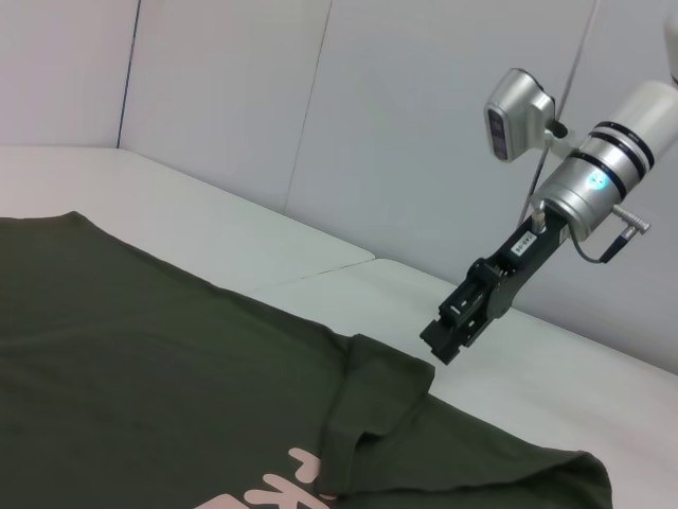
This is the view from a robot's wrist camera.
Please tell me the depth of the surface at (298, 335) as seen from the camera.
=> approx. 61.7 cm
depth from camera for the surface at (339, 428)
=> approx. 48.1 cm
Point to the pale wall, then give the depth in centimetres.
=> (319, 107), 101.0 cm
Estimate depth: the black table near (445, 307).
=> not visible
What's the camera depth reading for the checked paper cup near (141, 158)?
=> no checked paper cup visible
